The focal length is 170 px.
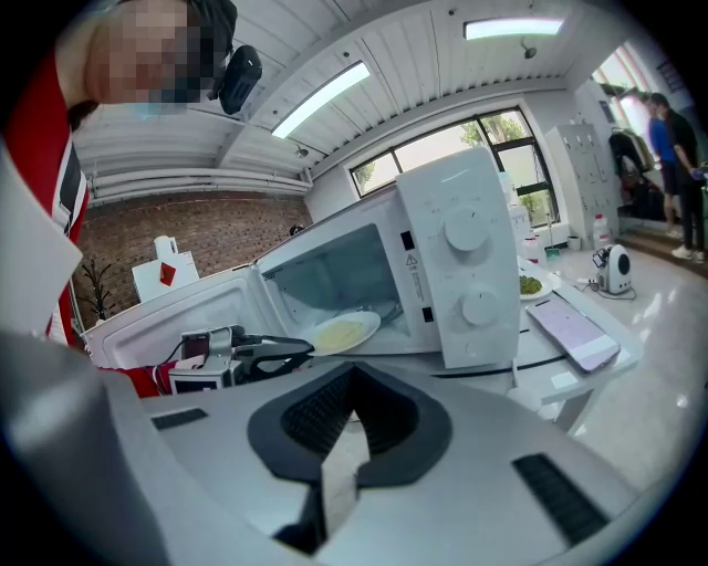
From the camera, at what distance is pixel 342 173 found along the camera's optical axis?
266.9 cm

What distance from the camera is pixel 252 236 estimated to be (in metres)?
2.058

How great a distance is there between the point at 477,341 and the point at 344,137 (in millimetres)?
3065

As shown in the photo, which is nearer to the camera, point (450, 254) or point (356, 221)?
point (450, 254)

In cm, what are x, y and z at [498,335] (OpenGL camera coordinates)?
(14.7, -5.9, -13.6)

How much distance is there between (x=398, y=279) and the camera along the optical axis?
0.624ft

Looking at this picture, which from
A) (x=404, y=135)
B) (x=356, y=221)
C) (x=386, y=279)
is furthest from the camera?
(x=404, y=135)

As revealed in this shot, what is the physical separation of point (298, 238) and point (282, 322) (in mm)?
207

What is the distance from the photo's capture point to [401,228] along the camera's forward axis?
0.545 ft

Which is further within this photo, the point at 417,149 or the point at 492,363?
the point at 417,149

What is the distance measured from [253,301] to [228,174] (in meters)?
2.215

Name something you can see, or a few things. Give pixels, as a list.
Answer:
- plate (345, 331)

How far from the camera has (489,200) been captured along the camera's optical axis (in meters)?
0.103

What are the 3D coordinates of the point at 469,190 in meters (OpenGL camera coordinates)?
(0.090, 0.069, -0.108)

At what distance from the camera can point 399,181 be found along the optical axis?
0.429ft

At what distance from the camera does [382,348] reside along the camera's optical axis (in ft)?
0.828

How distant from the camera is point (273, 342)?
0.198 metres

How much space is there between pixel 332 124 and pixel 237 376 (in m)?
2.740
